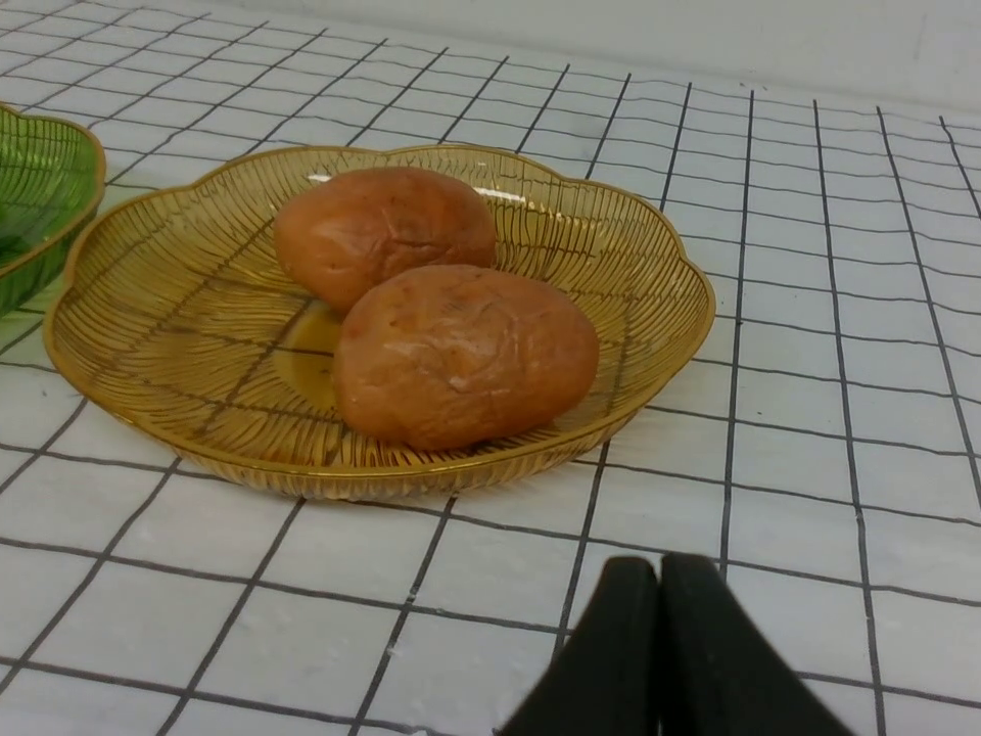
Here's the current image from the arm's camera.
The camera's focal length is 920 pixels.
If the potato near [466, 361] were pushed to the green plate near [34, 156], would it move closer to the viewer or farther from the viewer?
Farther
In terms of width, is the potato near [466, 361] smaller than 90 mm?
Yes
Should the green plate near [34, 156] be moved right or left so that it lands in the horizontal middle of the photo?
Right
